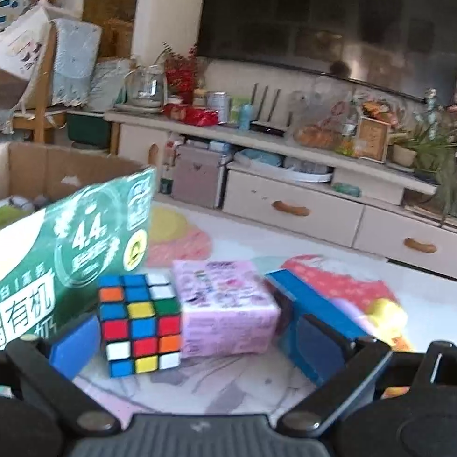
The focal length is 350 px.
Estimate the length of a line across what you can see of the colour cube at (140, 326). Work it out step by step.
Real span ~ 6.6 cm
Edges: (136, 274), (145, 372)
Apparent span = sqrt((145 - 136)**2 + (372 - 274)**2) = 98 px
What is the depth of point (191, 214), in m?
0.48
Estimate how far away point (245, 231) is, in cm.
45.2
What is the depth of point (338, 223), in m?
1.20
